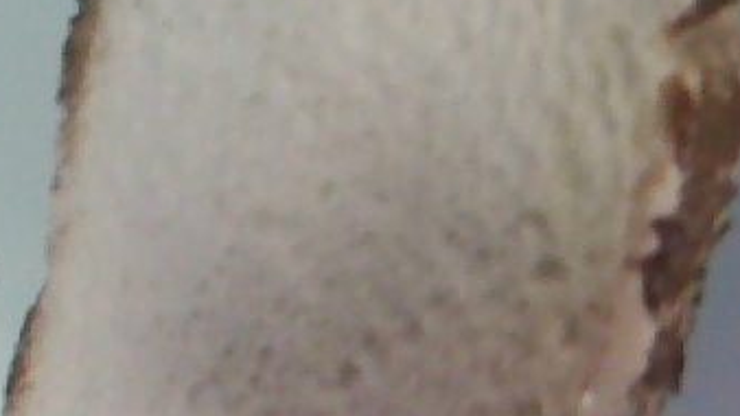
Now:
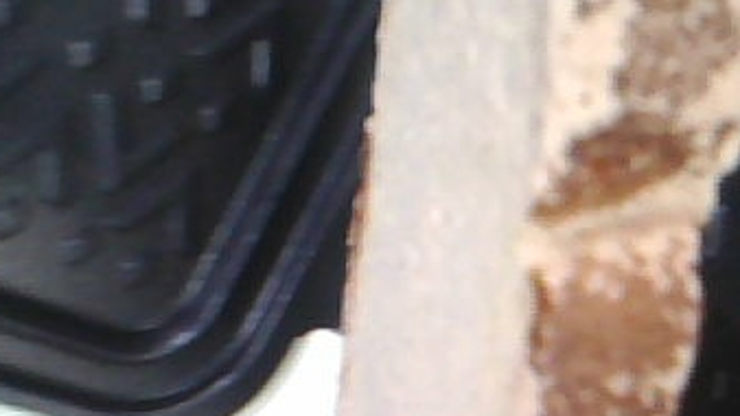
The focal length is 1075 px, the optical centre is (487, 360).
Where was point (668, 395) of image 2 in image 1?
moved
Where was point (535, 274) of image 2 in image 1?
moved
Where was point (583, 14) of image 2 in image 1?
out of view
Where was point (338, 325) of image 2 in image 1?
out of view
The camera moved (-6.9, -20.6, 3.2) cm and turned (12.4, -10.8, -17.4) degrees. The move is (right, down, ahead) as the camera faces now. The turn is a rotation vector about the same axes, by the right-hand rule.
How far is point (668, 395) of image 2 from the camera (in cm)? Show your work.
Same point in image 1: it moved, so can't triangulate
Estimated depth ≈ 8.3 cm
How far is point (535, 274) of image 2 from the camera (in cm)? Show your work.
Same point in image 1: it moved, so can't triangulate
Estimated depth ≈ 8.0 cm
